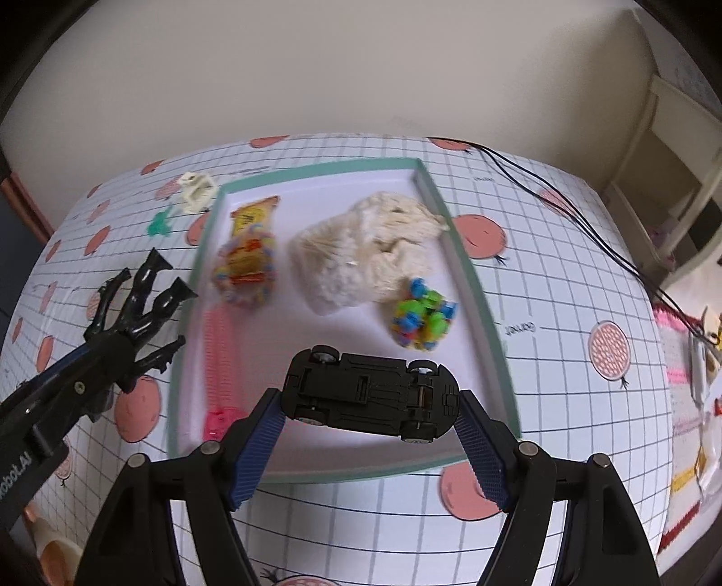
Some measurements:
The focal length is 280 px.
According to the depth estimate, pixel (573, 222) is 0.269 metres from the camera.
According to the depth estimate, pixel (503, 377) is 0.161 metres from the camera.
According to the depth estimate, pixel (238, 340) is 0.200 metres from the camera.
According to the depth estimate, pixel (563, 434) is 0.160 metres from the camera.
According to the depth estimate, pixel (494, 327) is 0.170 metres from the camera.
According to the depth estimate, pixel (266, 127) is 0.395 metres from the camera.
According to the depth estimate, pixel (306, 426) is 0.172 metres from the camera.
